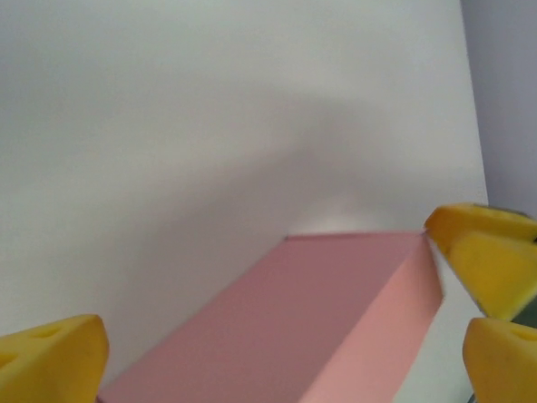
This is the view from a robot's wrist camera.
Operator: Along the gripper's axis, how far is the box at <297, 329> ahead of the jaws?
Robot: 0.044 metres
